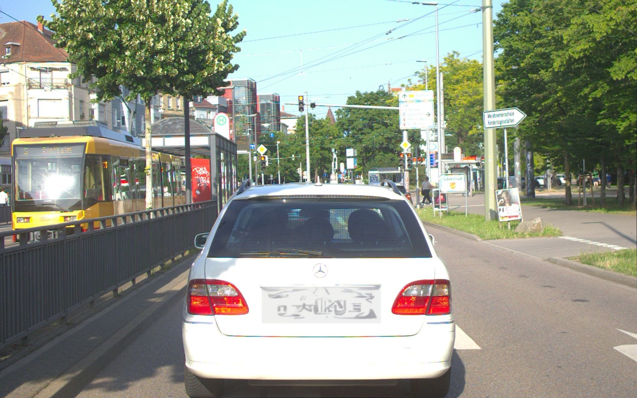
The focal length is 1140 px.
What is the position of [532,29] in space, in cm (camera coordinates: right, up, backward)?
(999, 761, -5256)

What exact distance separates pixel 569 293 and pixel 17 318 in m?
8.44

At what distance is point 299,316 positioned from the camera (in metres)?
6.70

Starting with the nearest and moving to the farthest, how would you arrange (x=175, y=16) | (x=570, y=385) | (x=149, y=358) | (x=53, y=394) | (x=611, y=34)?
(x=53, y=394) → (x=570, y=385) → (x=149, y=358) → (x=175, y=16) → (x=611, y=34)

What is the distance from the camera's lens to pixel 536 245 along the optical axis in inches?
1046

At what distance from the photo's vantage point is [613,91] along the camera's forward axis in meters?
36.0

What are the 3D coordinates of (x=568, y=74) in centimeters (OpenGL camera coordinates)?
(960, 455, -4329)

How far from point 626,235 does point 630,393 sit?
20.1m

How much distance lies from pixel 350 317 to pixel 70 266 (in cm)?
465

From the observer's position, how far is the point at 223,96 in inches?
810

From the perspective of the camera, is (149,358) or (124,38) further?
(124,38)

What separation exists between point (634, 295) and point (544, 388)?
6808mm

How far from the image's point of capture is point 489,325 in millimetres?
11914

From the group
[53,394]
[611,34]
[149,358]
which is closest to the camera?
[53,394]

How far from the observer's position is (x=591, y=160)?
2136 inches

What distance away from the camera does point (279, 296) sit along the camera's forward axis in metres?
6.47

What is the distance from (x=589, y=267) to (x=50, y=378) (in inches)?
480

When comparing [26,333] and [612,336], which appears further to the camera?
[612,336]

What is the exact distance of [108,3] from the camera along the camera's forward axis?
19.3 metres

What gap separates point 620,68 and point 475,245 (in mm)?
11335

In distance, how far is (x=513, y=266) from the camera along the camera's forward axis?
20.2m

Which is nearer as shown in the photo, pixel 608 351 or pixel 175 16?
pixel 608 351

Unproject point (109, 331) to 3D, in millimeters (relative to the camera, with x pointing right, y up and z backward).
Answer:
(-1937, -1267, -10626)
